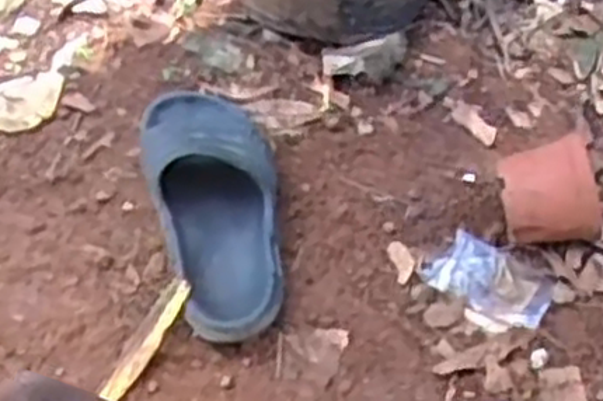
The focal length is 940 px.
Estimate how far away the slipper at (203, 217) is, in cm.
88.5
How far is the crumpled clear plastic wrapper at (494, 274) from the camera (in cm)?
86.6
